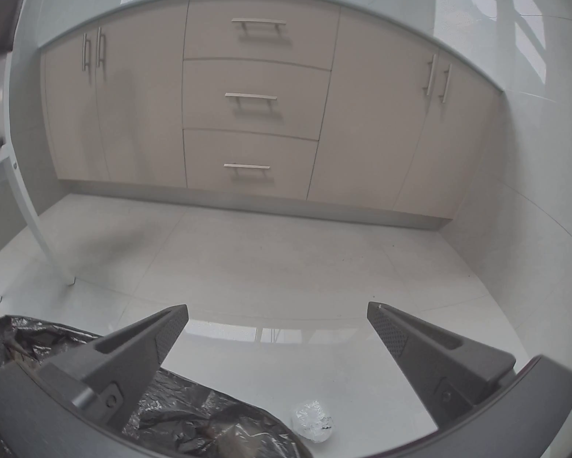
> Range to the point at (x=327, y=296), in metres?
Depth: 0.505 m.
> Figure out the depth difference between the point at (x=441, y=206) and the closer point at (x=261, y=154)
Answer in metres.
The point at (x=441, y=206) is 0.159 m farther back.
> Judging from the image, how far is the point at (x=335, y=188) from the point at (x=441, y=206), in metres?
I get 0.560 m.
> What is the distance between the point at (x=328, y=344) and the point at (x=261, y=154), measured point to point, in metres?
Somewhere around 0.571 m.
